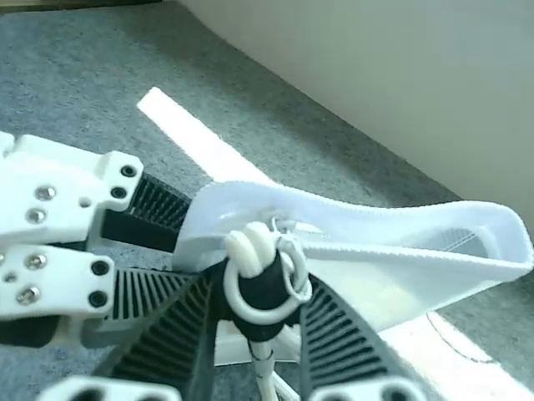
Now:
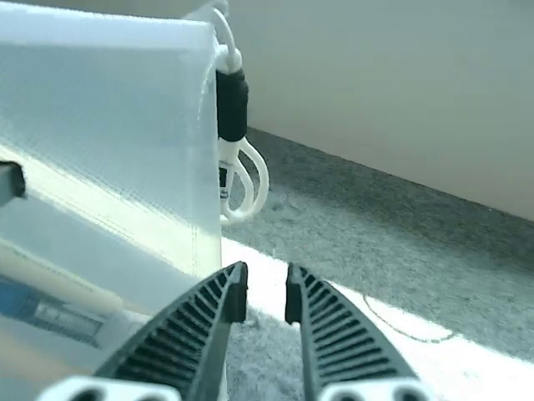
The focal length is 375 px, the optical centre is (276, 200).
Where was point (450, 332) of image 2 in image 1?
[490, 359]
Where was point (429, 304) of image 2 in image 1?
[479, 331]
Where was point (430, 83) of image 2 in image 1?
out of view
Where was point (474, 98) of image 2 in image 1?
out of view
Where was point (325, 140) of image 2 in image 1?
[431, 162]
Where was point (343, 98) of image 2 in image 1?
[461, 130]
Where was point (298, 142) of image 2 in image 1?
[405, 156]
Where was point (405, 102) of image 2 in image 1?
[519, 150]
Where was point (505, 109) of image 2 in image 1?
out of view
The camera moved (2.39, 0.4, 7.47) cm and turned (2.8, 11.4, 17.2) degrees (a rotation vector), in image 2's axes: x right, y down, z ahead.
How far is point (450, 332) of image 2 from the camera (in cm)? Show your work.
Match in image 1: (490, 359)
Lens distortion: small
Corrected for the turn = (490, 359) rotated by (-2.8, -11.4, -17.2) degrees = (439, 309)
Shift in y = 309 - 332 = -23 px
Pixels from centre = 309 - 200 = 109 px
Depth = (focal length · move down - pixels from centre · move ahead) / shift = (375 · 0.4 - 109 · 7.47) / (-23) = (150 - 814.23) / (-23) = -664.23 / (-23) = 28.9 cm
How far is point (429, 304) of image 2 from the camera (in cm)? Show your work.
Match in image 1: (479, 331)
Lens distortion: small
Corrected for the turn = (479, 331) rotated by (-2.8, -11.4, -17.2) degrees = (423, 288)
Shift in y = 288 - 304 = -16 px
Pixels from centre = 288 - 200 = 88 px
Depth = (focal length · move down - pixels from centre · move ahead) / shift = (375 · 0.4 - 88 · 7.47) / (-16) = (150 - 657.36) / (-16) = -507.36 / (-16) = 31.7 cm
